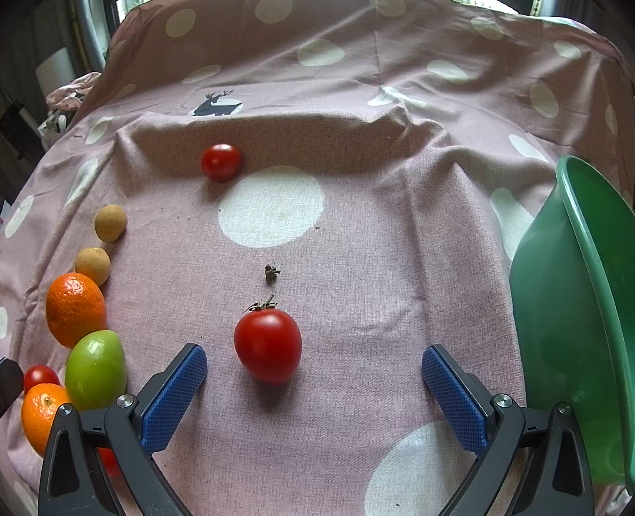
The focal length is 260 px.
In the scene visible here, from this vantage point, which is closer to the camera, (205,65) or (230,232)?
(230,232)

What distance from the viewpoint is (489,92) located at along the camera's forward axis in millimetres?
281

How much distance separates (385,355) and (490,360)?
0.047 m

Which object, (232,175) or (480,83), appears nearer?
(232,175)

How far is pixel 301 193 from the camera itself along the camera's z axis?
163mm

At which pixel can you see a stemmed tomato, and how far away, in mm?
(268, 346), 89 mm

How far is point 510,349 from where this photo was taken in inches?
2.99

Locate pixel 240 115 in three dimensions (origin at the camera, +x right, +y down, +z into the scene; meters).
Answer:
(-0.058, -0.108, 0.167)

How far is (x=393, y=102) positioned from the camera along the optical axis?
182 millimetres

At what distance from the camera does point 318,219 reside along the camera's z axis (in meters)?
0.151

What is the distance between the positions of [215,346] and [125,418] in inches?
2.39

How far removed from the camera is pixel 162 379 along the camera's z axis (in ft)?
0.236

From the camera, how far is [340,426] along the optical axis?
0.089 metres

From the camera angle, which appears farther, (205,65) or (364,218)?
(205,65)

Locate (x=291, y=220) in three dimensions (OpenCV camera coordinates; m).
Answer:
(-0.016, -0.022, 0.151)

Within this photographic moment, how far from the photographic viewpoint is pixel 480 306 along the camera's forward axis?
0.095m

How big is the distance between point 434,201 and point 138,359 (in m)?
0.182

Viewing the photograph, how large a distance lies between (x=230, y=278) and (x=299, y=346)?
0.185ft

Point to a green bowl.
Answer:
(589, 320)
